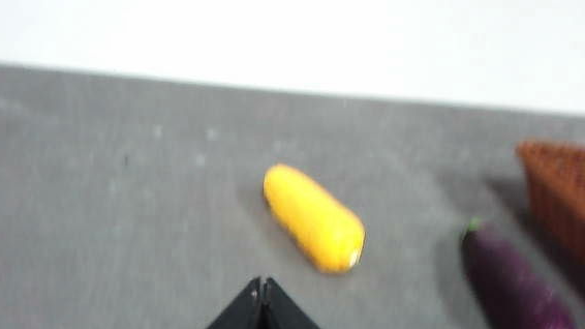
Query: Can you estimate how wide the small yellow vegetable actually is?
Options: 5.1 cm | 1.4 cm | 2.6 cm
Result: 5.1 cm
Query: Compare the basket with the dark purple eggplant: which one is closer to the camera?
Options: the dark purple eggplant | the basket
Result: the dark purple eggplant
Query: The small yellow vegetable located at (315, 217) and the basket located at (556, 188): distance?
Options: 24.2 cm | 35.0 cm
Result: 24.2 cm
